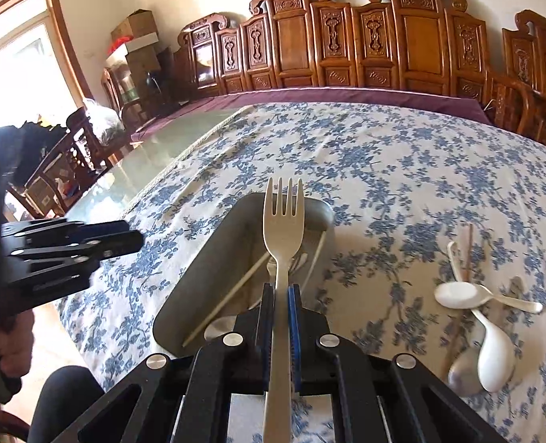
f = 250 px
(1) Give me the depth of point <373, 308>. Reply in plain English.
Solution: Close to 0.218 meters.
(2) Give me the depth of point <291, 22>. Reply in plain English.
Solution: Close to 1.054 meters.
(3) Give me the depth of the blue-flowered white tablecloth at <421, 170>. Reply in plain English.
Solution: Close to 0.348 meters.
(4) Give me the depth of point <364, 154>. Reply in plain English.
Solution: Close to 0.412 meters.
